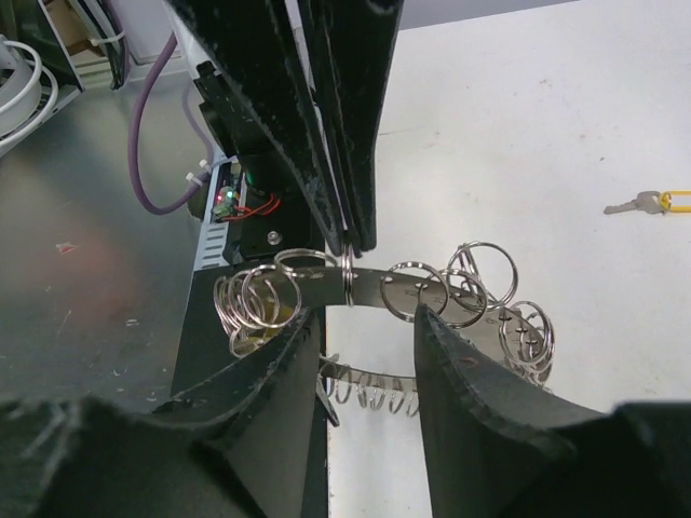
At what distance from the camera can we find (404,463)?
0.313 metres

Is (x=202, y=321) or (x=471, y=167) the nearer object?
(x=202, y=321)

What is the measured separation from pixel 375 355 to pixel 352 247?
234 mm

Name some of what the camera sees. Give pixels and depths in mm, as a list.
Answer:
- grey metal sheet [41,302]: 463 mm

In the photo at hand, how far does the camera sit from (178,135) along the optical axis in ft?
1.908

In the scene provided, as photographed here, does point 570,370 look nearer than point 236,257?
Yes

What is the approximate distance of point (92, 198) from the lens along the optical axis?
0.540 metres

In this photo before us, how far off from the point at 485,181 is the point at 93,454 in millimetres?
446

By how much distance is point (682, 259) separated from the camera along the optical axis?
35.7 centimetres

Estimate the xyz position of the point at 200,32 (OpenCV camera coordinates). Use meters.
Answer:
(-0.027, -0.042, 0.087)

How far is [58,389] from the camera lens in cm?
40.2

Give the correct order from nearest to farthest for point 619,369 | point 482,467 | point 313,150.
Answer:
point 482,467 < point 313,150 < point 619,369

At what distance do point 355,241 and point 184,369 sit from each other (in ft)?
0.977

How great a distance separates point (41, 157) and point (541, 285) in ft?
1.999

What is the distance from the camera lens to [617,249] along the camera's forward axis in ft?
1.227

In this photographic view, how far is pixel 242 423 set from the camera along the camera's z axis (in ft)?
0.212

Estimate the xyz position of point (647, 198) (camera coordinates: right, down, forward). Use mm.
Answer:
(266, -54, 395)

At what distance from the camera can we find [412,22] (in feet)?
2.171
